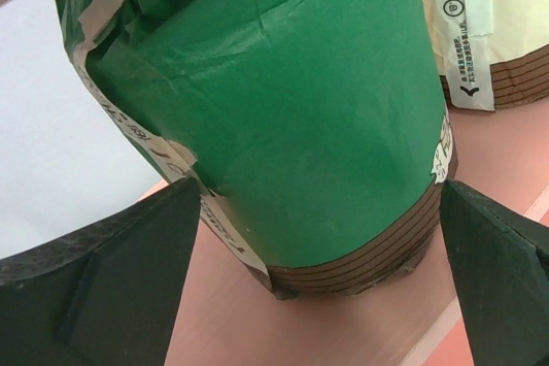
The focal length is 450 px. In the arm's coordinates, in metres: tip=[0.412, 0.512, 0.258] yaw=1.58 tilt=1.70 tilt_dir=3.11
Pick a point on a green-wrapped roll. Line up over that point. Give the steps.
Green-wrapped roll: pixel (253, 52)
Spot straight below the gripper: (319, 189)
Gap right in the image ≈ 0.006 m (as if seen from straight overhead; perspective puts the point's pixel left of the landing spot)
Gap up in the image ≈ -0.007 m (as if seen from straight overhead; perspective puts the point's pixel above the landing spot)
Image right, in the arm's axes = (cos(yaw), sin(yaw)) = (cos(1.58), sin(1.58)) = (-0.009, 1.000)
Image up, in the arm's axes = (-sin(yaw), cos(yaw)) = (-1.000, -0.009)
Move = gap right × image right + gap up × image up = 0.006 × (-0.009, 1.000) + (-0.007) × (-1.000, -0.009) = (0.007, 0.006) m
Goal = tip + move = (0.412, 0.512) + (0.007, 0.006) = (0.419, 0.518) m
Length of the move = √(0.007² + 0.006²) = 0.009 m
Lined up before moving (within 0.02 m)? 0.009 < 0.02, so yes
